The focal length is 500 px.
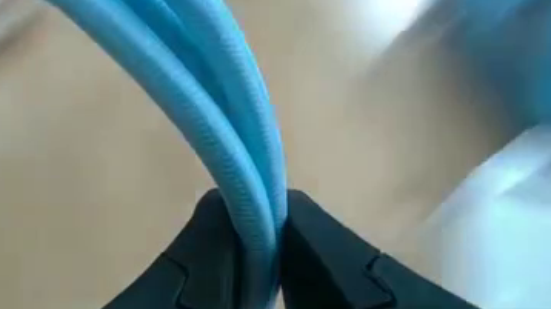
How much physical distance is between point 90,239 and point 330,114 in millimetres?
184

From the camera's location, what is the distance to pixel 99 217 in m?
0.277

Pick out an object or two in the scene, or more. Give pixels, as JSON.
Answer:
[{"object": "light blue cable coil", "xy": [36, 45]}]

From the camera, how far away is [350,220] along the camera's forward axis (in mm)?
325

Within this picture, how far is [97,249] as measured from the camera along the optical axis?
0.881 ft

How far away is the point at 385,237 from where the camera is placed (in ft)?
1.074

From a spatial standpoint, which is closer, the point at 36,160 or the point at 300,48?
the point at 36,160

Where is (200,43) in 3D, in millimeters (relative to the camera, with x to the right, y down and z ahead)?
(-12, -18, 80)

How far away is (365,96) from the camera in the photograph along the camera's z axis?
380mm

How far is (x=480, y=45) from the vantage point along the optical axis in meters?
0.384

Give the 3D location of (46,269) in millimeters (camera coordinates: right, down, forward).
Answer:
(-121, 61, 255)

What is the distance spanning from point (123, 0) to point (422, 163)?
0.316 metres

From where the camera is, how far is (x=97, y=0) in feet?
0.240

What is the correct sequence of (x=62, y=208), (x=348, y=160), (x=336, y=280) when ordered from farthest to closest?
(x=348, y=160)
(x=62, y=208)
(x=336, y=280)

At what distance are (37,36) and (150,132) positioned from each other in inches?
4.18

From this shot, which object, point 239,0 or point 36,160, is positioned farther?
point 239,0

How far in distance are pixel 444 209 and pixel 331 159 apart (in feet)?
0.270

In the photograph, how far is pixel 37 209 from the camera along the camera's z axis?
0.268m
